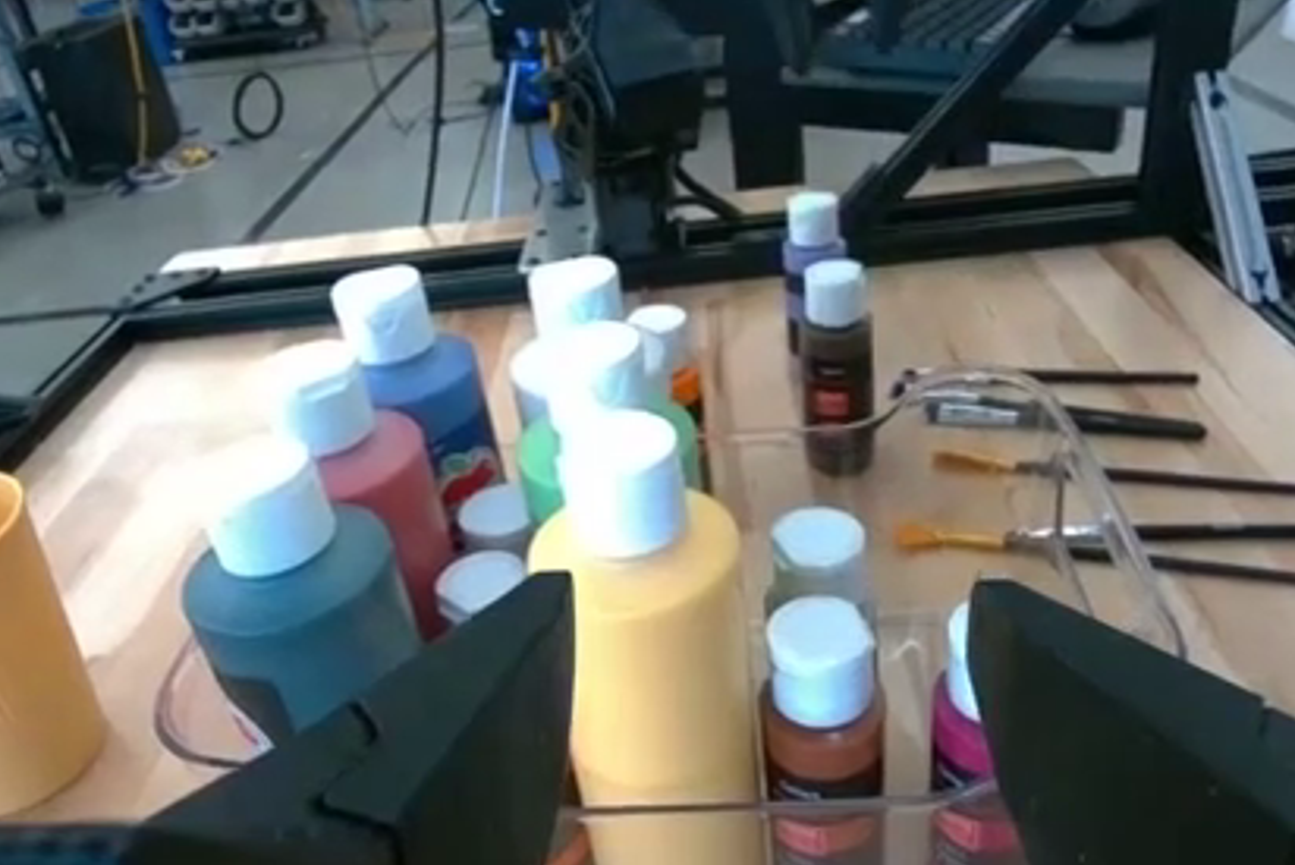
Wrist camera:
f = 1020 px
Does a 0.06 m opening suffice to grasp the white cap located at (815, 633) across its width?
Yes
which is deeper the blue bottle located at (425, 382) or the white cap located at (815, 633)
the blue bottle
